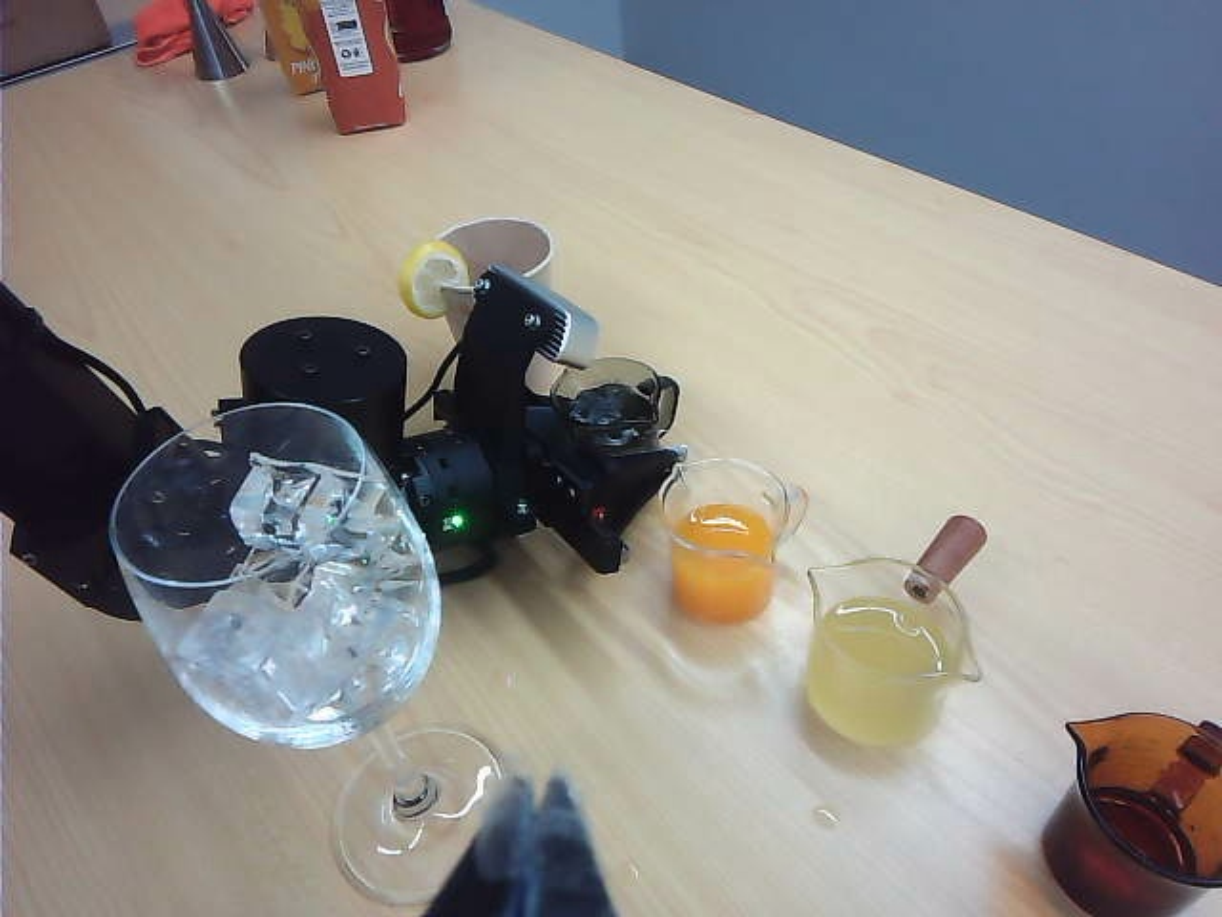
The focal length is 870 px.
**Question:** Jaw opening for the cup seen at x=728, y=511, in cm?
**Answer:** Approximately 5.4 cm.

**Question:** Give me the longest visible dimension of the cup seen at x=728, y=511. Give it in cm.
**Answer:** Approximately 7.9 cm.

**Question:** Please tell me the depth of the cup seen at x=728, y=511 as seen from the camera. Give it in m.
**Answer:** Approximately 0.409 m.

